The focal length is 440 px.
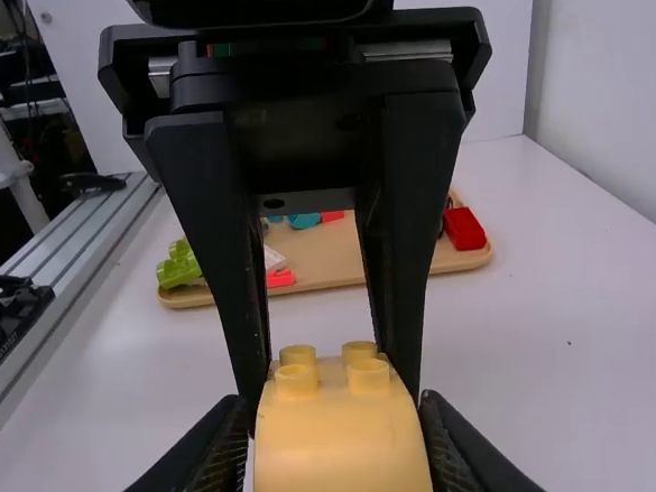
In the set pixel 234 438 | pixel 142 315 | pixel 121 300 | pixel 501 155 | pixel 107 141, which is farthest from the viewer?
pixel 107 141

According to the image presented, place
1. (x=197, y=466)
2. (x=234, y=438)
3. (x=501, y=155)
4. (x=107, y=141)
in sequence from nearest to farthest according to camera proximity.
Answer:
1. (x=197, y=466)
2. (x=234, y=438)
3. (x=501, y=155)
4. (x=107, y=141)

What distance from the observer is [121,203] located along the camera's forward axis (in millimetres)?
685

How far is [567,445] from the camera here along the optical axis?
0.937 feet

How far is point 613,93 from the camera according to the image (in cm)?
57.3

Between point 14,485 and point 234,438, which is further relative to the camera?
point 14,485

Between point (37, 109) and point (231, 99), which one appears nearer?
point (231, 99)

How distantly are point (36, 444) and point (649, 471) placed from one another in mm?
440

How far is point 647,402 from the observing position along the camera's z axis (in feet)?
0.998

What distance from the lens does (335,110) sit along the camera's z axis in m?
0.110

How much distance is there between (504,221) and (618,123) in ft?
0.670

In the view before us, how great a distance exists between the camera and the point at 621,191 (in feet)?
1.899

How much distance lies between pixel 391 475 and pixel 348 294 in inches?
15.20

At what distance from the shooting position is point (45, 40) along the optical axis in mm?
700

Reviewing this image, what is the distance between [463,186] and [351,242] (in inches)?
8.48

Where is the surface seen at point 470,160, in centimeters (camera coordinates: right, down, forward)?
(23.6, -14.1, 73.1)

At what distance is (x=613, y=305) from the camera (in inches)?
15.46

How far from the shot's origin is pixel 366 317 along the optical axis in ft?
1.395

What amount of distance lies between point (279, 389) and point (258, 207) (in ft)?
0.246

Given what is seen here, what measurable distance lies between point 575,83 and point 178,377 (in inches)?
26.47

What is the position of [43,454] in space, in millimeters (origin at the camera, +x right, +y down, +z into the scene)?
(-223, 163, 337)

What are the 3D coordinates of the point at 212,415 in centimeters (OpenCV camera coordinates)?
(-2.1, 3.1, 8.0)
